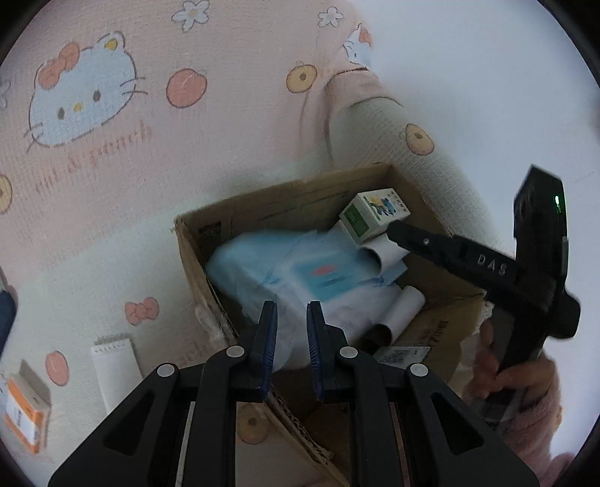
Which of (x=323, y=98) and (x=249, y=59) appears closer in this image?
(x=249, y=59)

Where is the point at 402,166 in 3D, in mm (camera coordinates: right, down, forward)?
(161, -128, 305)

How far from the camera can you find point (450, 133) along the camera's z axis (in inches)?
12.30

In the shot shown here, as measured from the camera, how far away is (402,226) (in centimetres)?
17.5

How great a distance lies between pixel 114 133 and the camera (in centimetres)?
22.2

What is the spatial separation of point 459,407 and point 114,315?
37.7 centimetres

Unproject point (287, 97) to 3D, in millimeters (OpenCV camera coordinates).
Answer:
(-16, -293, 371)

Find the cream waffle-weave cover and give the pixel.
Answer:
[93,277]

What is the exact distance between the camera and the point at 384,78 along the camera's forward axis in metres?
0.361

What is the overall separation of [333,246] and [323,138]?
0.232 metres

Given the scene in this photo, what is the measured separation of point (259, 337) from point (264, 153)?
1.321ft

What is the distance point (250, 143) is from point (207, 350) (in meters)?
0.357

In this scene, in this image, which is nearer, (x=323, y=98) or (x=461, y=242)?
(x=461, y=242)

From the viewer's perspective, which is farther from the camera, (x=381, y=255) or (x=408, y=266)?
(x=408, y=266)

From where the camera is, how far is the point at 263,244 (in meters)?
0.210

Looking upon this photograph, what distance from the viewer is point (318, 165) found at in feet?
1.419

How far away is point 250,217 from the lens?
19.9 cm

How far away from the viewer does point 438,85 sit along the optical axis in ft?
0.976
